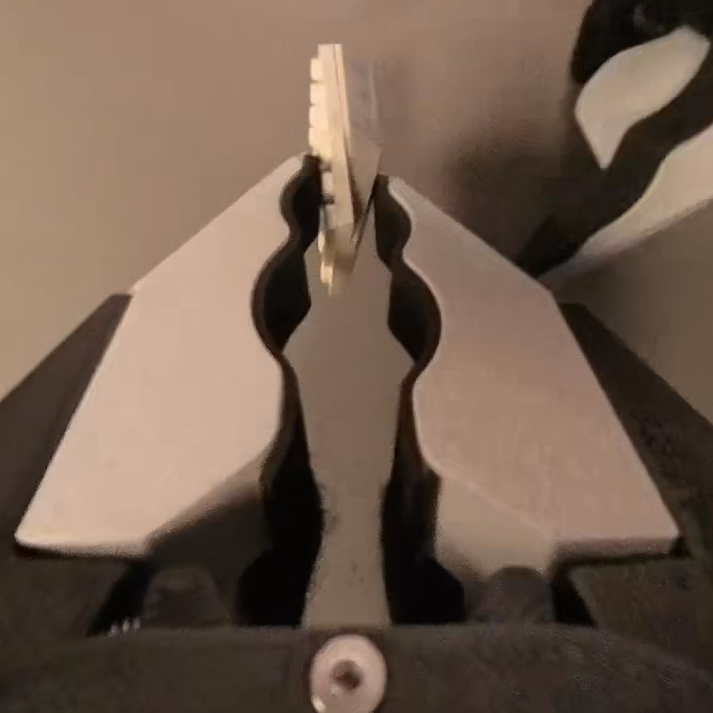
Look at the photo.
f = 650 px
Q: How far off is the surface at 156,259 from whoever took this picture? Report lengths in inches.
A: 7.2 inches from the camera.
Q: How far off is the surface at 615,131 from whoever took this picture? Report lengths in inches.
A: 6.1 inches from the camera.
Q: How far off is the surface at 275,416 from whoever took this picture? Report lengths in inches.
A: 3.1 inches from the camera.
